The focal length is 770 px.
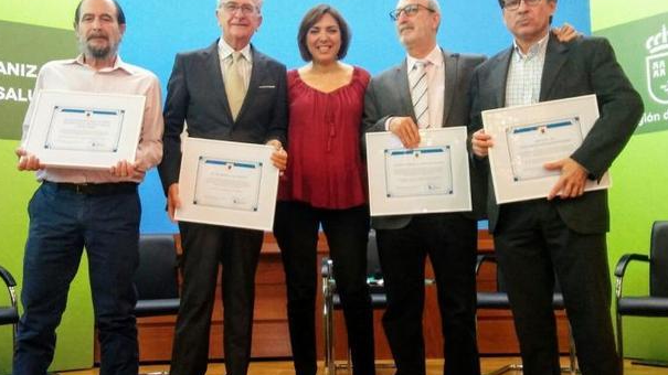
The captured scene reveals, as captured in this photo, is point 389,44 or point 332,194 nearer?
point 332,194

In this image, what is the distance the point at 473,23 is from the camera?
603 cm

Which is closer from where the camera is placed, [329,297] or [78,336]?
[329,297]

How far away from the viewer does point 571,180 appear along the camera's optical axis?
8.18 ft

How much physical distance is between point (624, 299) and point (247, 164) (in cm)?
225

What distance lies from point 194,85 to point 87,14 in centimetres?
47

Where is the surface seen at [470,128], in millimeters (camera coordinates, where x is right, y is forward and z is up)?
(514, 2887, 223)

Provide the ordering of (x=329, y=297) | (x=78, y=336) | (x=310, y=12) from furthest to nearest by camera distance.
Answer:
1. (x=78, y=336)
2. (x=329, y=297)
3. (x=310, y=12)

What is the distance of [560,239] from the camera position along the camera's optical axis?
2.57m

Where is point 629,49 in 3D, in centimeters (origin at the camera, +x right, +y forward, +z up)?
(199, 517, 93)

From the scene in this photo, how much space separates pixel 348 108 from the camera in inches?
120

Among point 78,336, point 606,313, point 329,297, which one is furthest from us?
point 78,336

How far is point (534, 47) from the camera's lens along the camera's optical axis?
8.95 ft

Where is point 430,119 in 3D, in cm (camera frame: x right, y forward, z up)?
(37, 296, 26)

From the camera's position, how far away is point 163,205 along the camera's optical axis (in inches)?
228

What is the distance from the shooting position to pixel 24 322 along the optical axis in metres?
2.72

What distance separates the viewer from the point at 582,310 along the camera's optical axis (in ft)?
8.38

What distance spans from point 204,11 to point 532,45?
371 centimetres

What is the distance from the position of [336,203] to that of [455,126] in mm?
541

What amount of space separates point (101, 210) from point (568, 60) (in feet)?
5.65

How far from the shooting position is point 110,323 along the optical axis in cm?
275

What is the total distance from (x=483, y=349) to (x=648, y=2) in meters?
2.63

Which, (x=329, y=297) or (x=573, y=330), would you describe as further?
(x=329, y=297)
